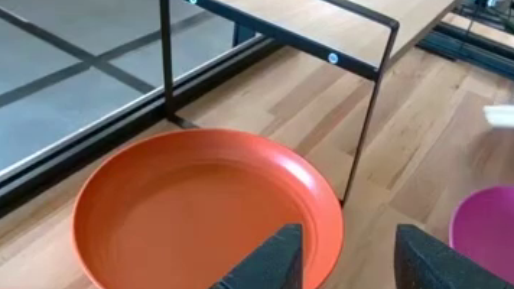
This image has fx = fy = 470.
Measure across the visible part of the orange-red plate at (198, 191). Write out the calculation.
Physical size ≈ 19.4 cm
Opposite edges: (76, 242), (335, 198)
Size in pixels = √((335 - 76)² + (242 - 198)²) = 263 px
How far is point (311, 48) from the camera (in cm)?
34.0
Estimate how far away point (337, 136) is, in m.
0.51
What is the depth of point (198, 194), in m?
0.40
